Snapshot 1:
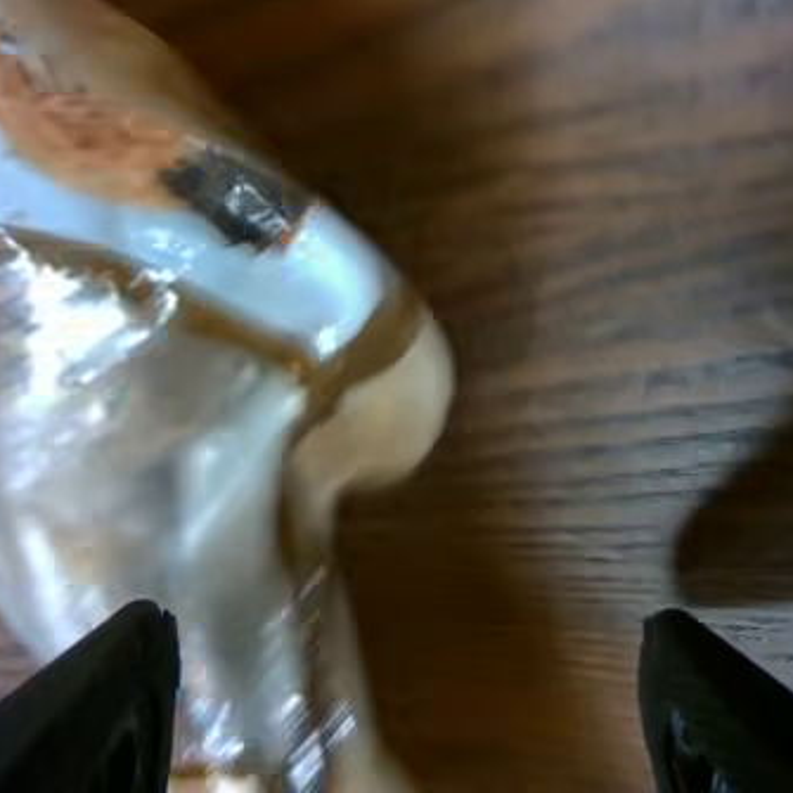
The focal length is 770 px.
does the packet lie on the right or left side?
left
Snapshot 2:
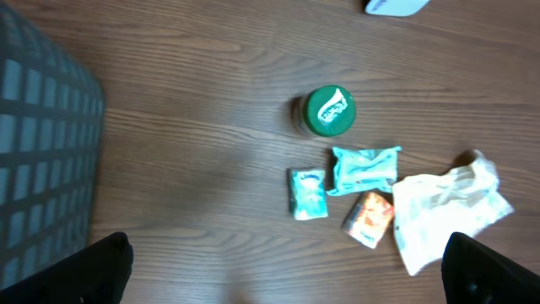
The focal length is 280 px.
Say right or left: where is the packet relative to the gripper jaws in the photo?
right
